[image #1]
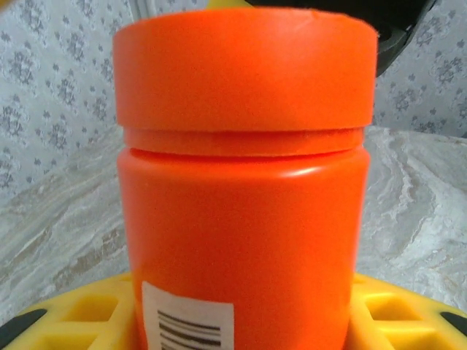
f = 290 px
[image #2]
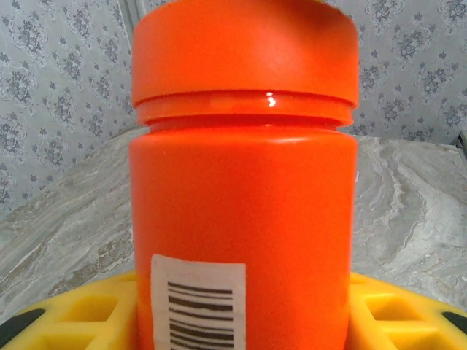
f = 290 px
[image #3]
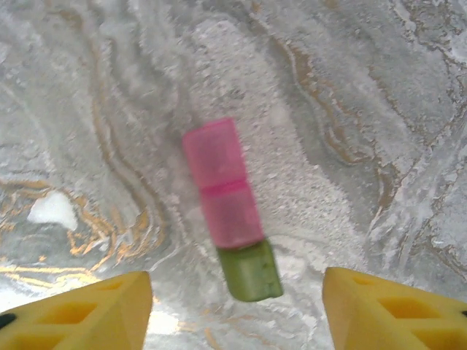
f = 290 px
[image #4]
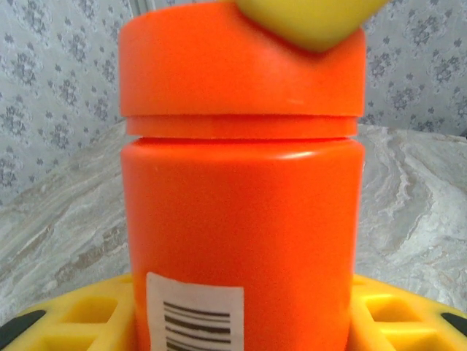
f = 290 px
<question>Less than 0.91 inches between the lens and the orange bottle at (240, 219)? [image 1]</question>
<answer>no</answer>
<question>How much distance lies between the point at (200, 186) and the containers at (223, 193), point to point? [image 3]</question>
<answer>about 0.6 inches</answer>
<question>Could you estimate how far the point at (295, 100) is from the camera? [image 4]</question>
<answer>about 1.7 inches</answer>
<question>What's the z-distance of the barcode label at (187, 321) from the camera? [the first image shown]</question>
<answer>about 2.1 inches</answer>
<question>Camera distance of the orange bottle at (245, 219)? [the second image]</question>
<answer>about 1.8 inches</answer>
